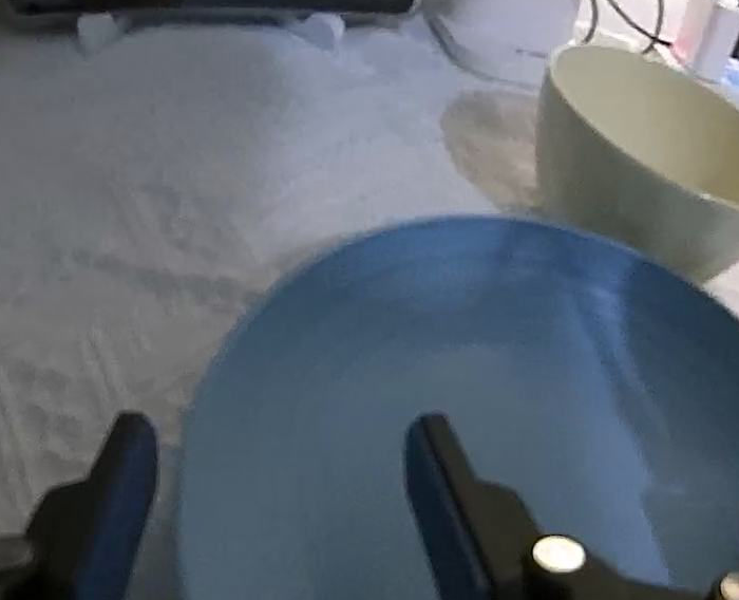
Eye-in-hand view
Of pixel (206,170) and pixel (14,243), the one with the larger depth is pixel (206,170).
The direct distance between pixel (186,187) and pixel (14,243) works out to 71 mm.
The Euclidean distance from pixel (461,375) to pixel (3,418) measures 132 mm.
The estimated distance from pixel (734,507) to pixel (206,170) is 232 mm.
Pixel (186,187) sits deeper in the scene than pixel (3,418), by 83 mm.
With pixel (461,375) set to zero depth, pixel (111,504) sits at -99 mm.
